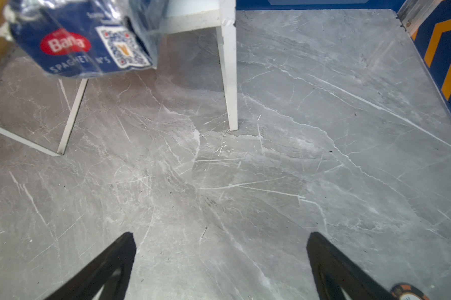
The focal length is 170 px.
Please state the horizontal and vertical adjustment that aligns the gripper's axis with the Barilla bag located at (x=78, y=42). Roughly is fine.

It's 0.07 meters left and 0.09 meters up in the gripper's frame.

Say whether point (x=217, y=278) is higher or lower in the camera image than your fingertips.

In the camera image, point (x=217, y=278) appears lower than the fingertips.

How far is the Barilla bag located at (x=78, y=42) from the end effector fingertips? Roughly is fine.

My estimate: 0.12 meters.

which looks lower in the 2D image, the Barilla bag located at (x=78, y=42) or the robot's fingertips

In the 2D image, the robot's fingertips appear lower than the Barilla bag located at (x=78, y=42).

